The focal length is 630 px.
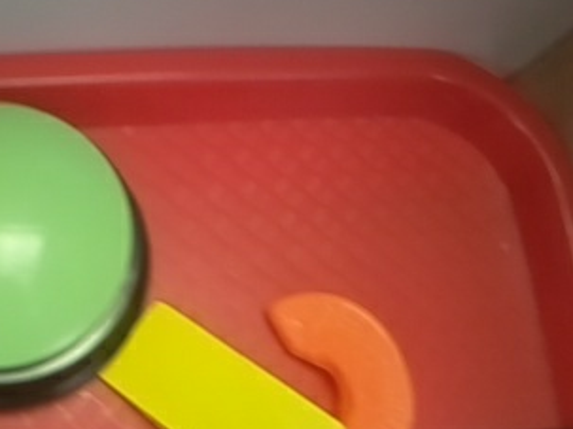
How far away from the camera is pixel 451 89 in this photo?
230mm

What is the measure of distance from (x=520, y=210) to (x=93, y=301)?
0.160 metres

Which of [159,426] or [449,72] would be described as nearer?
[159,426]

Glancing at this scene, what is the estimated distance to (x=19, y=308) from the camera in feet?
0.453

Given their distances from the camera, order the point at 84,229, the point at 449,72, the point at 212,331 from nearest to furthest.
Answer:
the point at 84,229 < the point at 212,331 < the point at 449,72

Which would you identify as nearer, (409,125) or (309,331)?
(309,331)

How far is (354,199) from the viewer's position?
21.9cm

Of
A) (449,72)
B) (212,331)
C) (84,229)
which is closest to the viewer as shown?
(84,229)

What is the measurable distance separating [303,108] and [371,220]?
0.043 m

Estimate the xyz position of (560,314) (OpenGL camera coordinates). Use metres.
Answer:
(0.093, -0.034, -0.227)

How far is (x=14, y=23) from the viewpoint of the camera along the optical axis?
16.6cm

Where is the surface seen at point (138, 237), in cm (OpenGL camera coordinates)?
(-4.0, -0.6, -17.1)

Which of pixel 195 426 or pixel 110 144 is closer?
pixel 195 426

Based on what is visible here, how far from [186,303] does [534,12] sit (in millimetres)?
145

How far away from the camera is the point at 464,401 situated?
0.210m

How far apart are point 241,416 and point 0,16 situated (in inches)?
4.95

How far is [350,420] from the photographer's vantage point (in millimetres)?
185

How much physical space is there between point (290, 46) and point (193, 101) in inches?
1.39

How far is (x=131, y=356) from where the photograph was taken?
170 millimetres

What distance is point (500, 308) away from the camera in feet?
0.743

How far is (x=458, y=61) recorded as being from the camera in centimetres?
23.1

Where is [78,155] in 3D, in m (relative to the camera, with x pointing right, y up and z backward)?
(-0.052, 0.016, -0.156)

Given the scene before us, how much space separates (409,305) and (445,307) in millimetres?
13
